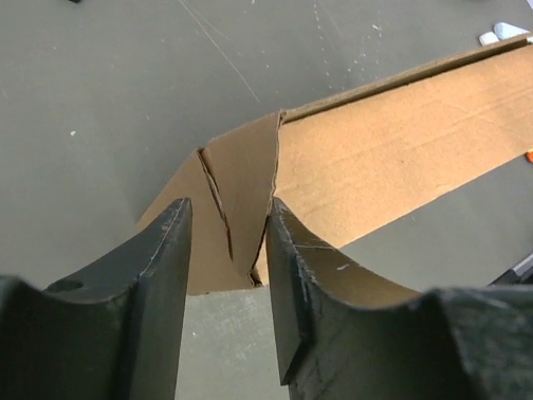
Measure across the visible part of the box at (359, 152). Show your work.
Actual span ≈ 6.3 cm
Endpoints: (333, 96), (392, 220)
Apparent span = √((392 − 333)² + (220 − 96)²) = 137 px
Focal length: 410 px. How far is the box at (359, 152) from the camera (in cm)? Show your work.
Depth = focal length × actual span ÷ apparent span = 410 × 6.3 ÷ 137 = 18.9 cm
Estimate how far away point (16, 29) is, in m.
0.343
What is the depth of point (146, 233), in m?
0.108
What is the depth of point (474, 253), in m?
0.440
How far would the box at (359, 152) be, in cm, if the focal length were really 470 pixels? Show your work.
Depth = focal length × actual span ÷ apparent span = 470 × 6.3 ÷ 137 = 21.6 cm
